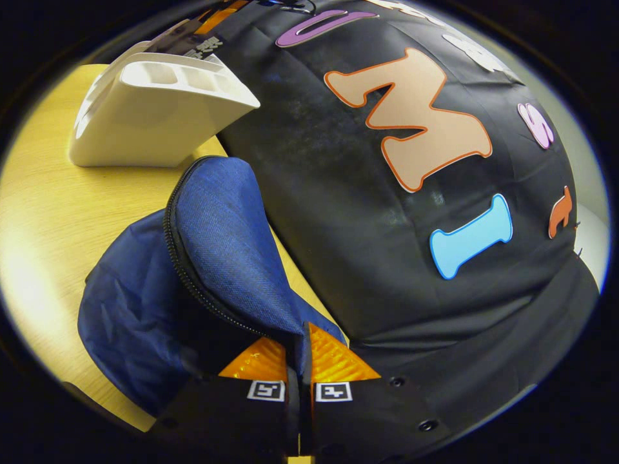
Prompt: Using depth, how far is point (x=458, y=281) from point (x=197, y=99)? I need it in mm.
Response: Approximately 693 millimeters

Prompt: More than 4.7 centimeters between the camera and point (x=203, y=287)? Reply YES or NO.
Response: YES

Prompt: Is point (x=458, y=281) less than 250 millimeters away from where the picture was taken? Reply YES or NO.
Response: NO

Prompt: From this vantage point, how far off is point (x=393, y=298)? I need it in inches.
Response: Approximately 20.1 inches

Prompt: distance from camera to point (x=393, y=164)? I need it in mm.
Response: Approximately 405 millimeters

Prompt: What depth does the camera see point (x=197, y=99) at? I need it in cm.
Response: Approximately 15.7 centimeters

